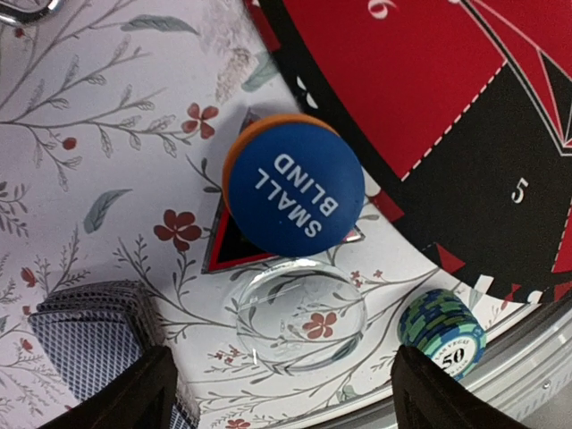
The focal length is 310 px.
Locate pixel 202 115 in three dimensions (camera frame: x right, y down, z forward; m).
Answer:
(-0.032, -0.037, 0.113)

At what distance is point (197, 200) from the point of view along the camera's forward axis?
0.121m

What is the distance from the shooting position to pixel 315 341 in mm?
141

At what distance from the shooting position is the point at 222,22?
0.342ft

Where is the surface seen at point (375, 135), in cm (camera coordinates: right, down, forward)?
(3.7, -3.0, 11.7)

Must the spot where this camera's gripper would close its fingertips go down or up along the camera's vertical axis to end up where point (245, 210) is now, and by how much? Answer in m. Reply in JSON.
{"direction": "up", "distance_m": 0.052}

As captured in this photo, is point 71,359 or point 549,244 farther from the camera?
point 549,244

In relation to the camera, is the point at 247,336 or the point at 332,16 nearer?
the point at 332,16

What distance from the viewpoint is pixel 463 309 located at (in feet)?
0.398

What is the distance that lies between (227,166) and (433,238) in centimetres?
9.7

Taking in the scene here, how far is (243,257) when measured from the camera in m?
0.118

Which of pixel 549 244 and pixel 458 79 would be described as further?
pixel 549 244

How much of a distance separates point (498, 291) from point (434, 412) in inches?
4.60

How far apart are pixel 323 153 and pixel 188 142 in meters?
0.054

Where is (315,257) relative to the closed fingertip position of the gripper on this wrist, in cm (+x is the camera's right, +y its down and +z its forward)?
(1.4, -3.1, 3.7)

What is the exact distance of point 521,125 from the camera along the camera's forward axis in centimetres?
12.0

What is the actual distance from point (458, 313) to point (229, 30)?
0.156 metres

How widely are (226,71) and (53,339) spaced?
5.62 inches

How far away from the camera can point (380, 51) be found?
10.9 cm

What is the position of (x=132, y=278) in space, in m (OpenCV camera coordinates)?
(-0.070, 0.031, 0.127)

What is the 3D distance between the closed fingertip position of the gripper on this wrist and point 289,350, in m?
0.051

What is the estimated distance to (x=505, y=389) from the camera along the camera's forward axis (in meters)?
0.172

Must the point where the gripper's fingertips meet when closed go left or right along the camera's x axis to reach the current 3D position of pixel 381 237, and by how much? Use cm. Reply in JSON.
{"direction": "right", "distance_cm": 4.3}

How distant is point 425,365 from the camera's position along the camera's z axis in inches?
2.91

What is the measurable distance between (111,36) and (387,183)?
5.28 inches
